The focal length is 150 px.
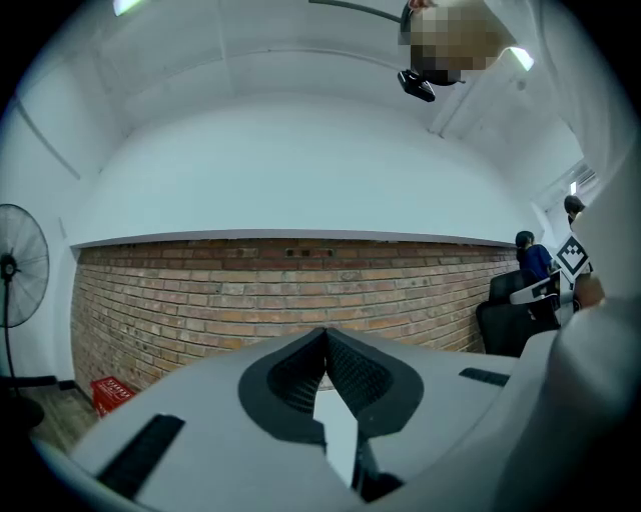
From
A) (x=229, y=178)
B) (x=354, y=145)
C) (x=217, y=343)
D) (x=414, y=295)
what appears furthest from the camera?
(x=354, y=145)

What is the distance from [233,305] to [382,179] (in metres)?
0.960

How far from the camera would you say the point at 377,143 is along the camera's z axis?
871 millimetres

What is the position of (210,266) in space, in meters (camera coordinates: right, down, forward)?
(-0.518, 0.057, 0.613)

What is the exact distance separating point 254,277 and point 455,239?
1.127 metres

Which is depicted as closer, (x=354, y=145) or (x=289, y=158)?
(x=289, y=158)

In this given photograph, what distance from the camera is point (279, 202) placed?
61.2 cm

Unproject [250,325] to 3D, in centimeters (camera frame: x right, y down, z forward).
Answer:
(-29.4, 29.6, 55.9)

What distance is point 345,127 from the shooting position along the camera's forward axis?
0.888m

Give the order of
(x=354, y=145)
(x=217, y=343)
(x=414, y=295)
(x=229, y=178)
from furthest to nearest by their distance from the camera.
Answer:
(x=354, y=145) > (x=414, y=295) > (x=229, y=178) > (x=217, y=343)

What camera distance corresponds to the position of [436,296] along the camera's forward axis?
71.0 cm

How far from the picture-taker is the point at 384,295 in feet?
2.225

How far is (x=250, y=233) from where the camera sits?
590mm

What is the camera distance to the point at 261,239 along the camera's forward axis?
69.0 centimetres

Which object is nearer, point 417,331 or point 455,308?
point 417,331

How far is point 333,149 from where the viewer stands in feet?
2.542

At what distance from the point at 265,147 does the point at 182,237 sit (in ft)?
2.106

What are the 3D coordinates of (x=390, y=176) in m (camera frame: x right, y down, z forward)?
(0.390, -0.447, 0.767)

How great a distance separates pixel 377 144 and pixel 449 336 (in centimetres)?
128.3

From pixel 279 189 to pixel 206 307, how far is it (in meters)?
0.622

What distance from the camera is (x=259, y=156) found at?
69.1cm

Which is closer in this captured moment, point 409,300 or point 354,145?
point 409,300

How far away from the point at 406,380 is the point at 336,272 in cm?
64.2
